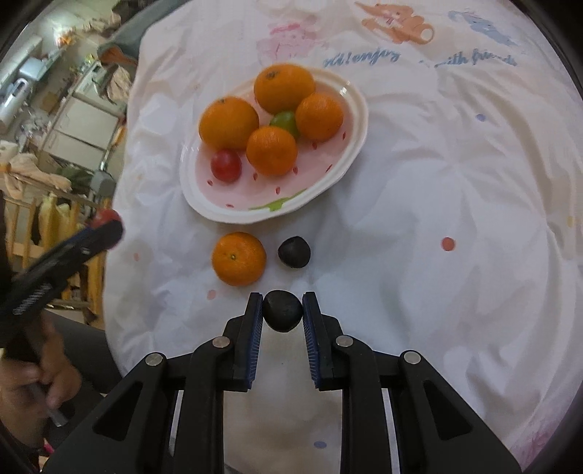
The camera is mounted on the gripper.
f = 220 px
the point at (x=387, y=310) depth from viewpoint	129 mm
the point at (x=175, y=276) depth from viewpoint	218 mm
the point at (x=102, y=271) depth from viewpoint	1118 mm
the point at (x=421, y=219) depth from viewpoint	133 mm
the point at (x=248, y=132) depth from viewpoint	199 mm
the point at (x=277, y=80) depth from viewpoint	168 mm
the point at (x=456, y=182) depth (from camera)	129 mm
